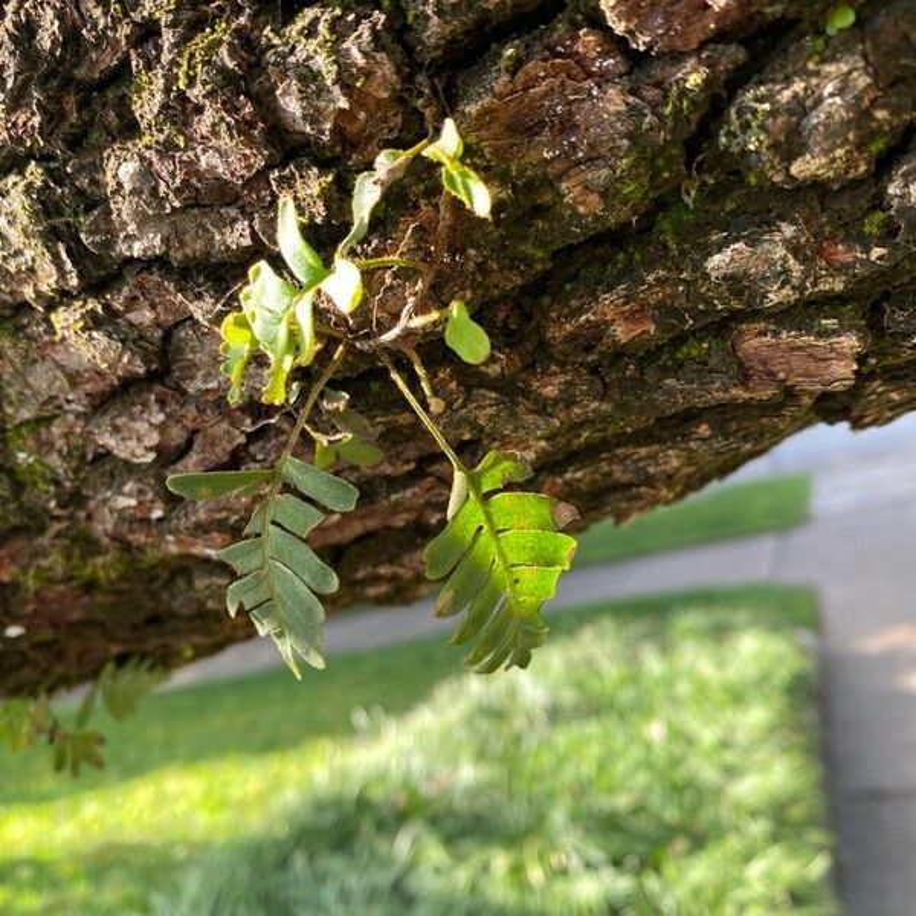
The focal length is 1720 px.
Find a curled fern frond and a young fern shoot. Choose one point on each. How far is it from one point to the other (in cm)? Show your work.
Curled fern frond: at (287, 564), depth: about 32.0 cm
Young fern shoot: at (483, 513), depth: about 31.2 cm
Difference in the image plane: about 3.7 cm
Depth difference = 32.0 - 31.2 = 0.8 cm
Straight-line distance = sqrt(difference in the image plane^2 + depth difference^2) = sqrt(3.7^2 + 0.8^2) = 3.8 cm
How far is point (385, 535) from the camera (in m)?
0.394
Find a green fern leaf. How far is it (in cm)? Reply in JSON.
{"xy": [499, 562], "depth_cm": 31.5}
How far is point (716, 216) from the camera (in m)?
0.299
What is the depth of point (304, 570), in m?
0.319
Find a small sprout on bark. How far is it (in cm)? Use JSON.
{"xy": [466, 335], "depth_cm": 29.3}
